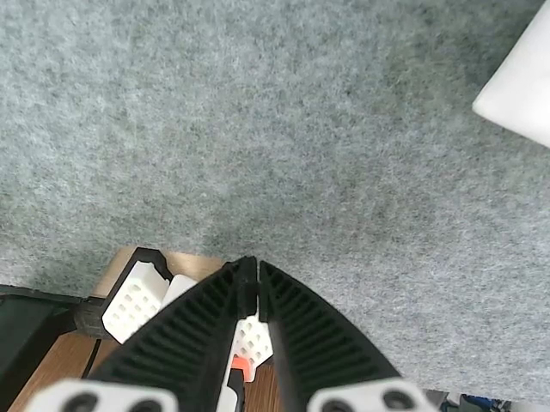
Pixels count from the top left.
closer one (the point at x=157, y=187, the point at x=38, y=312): The point at x=157, y=187.
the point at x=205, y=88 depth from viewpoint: 167 millimetres.
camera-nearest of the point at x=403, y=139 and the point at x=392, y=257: The point at x=403, y=139.
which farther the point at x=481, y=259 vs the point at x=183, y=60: The point at x=481, y=259.
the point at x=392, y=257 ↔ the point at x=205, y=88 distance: 127 millimetres.
